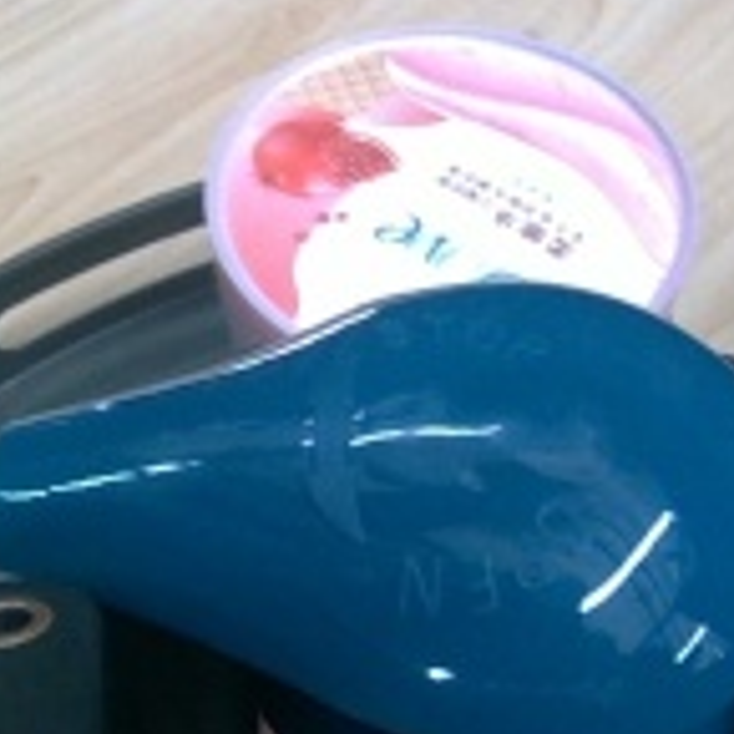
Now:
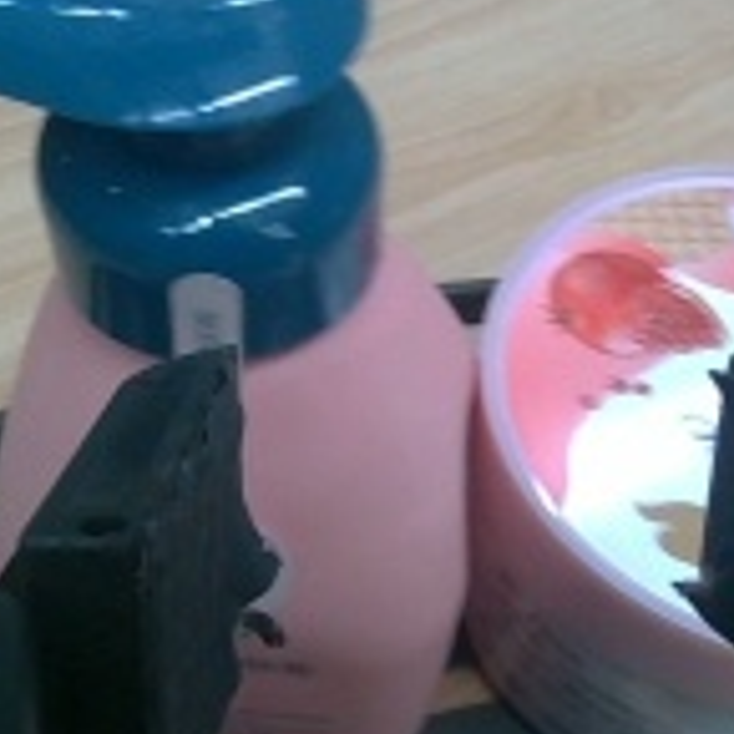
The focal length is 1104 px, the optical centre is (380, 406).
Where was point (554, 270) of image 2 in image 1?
[253, 144]
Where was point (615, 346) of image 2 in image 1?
[313, 190]
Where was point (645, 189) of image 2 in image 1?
[316, 65]
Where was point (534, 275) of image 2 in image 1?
[237, 152]
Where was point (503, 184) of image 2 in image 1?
[223, 107]
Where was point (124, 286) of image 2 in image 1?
moved
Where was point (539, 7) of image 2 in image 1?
out of view
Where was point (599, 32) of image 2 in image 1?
out of view
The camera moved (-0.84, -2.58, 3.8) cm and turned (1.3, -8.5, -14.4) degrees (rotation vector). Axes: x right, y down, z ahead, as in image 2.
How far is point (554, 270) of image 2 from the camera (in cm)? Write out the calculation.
In image 1: (253, 144)
Lens distortion: small
Without the rotation = (253, 144) rotated by (-1.3, 8.5, 14.4) degrees = (481, 168)
Disparity in y = 168 − 270 = -102 px
Pixels from centre = 168 − 406 = -238 px
Depth = (focal length × move down − pixels from centre × move ahead) ÷ disparity = (1104 × (-2.58) − (-238) × 3.8) ÷ (-102) = (-2848.32 − (-904.4)) ÷ (-102) = -1943.92 ÷ (-102) = 19.1 cm
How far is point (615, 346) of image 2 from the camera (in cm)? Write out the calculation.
In image 1: (313, 190)
Lens distortion: small
Without the rotation = (313, 190) rotated by (-1.3, 8.5, 14.4) degrees = (528, 225)
Disparity in y = 225 − 346 = -121 px
Pixels from centre = 225 − 406 = -181 px
Depth = (focal length × move down − pixels from centre × move ahead) ÷ disparity = (1104 × (-2.58) − (-181) × 3.8) ÷ (-121) = (-2848.32 − (-687.8)) ÷ (-121) = -2160.52 ÷ (-121) = 17.9 cm
